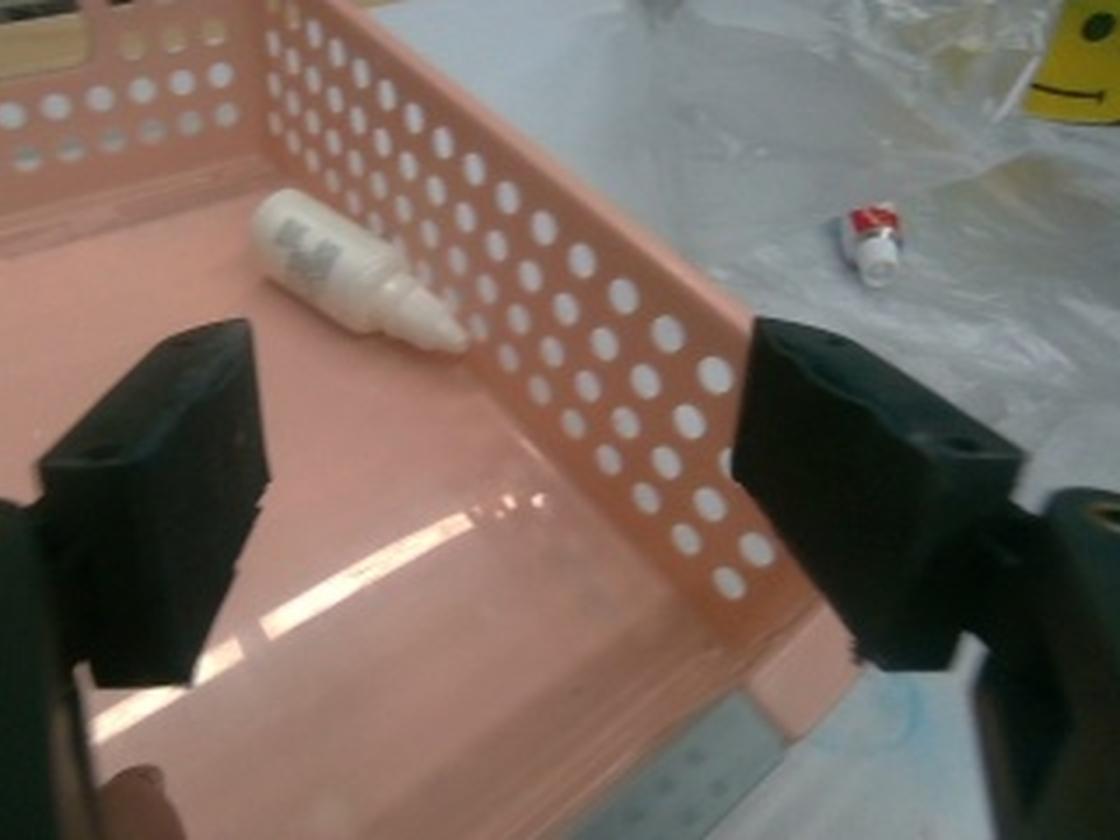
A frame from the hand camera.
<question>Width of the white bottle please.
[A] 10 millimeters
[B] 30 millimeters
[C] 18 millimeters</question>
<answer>B</answer>
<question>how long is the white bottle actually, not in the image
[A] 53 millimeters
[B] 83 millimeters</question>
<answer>B</answer>
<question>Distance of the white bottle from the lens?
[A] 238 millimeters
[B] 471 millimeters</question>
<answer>A</answer>
